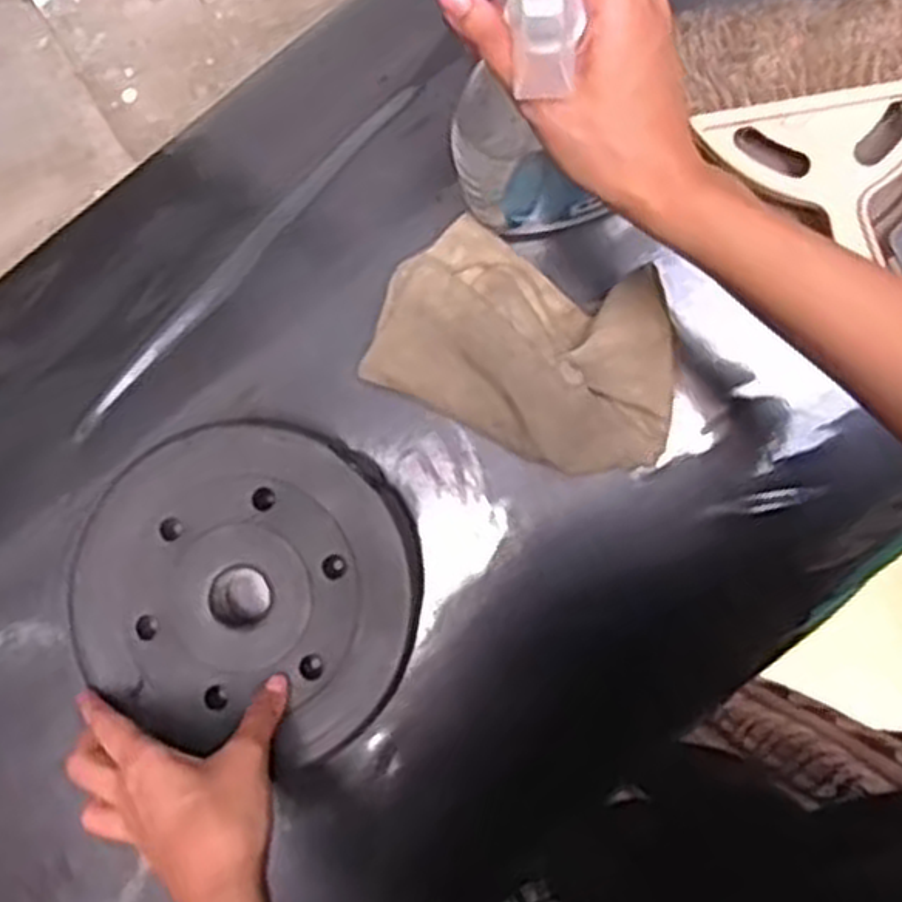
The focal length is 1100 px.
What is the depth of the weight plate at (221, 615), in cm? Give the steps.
Opposite edges: (67, 595), (419, 595)
Real span: about 17.4 cm
Span in the image = 419 - 67 = 352 px
Depth = focal length * real span / span in the image = 1100 * 17.4 / 352 = 54.4 cm
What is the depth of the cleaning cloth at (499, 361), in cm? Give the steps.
Opposite edges: (381, 306), (676, 393)
Real span: about 15.4 cm
Span in the image = sqrt((676 - 381)^2 + (393 - 306)^2) = 308 px
Depth = focal length * real span / span in the image = 1100 * 15.4 / 308 = 55.0 cm
